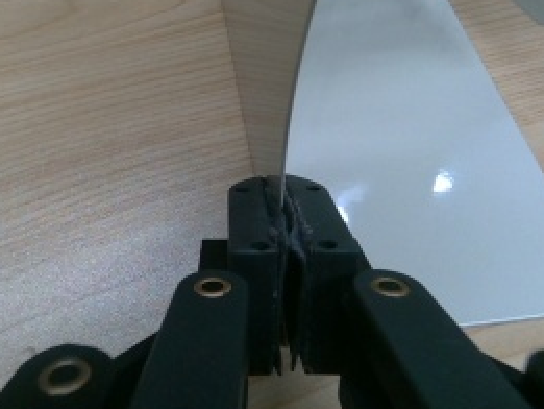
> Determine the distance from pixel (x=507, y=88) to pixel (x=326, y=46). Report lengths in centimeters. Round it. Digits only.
6
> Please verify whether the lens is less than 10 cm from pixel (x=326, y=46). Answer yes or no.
no
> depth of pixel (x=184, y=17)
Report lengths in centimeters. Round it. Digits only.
15
